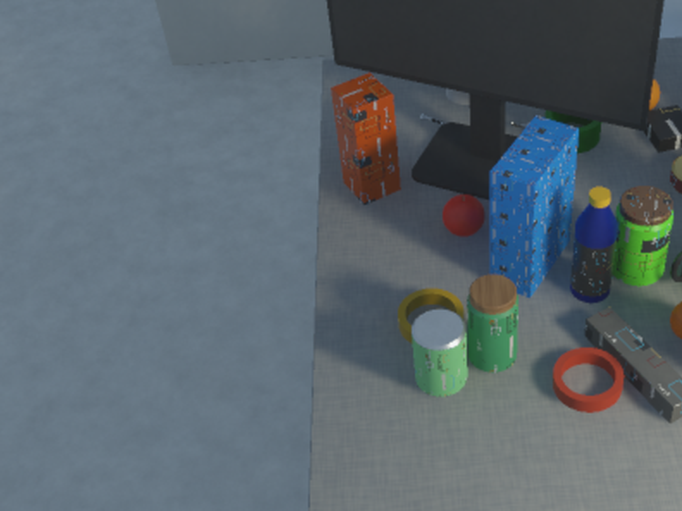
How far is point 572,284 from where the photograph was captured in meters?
1.53

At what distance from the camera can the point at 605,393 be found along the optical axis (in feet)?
4.52

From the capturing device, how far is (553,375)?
1408 mm

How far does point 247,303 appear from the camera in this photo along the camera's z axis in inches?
98.66

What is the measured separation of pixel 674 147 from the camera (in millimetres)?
1758

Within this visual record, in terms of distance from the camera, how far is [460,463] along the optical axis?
1.35 metres

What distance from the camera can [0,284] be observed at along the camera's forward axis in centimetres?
264.2

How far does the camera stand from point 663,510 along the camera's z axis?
126.5cm
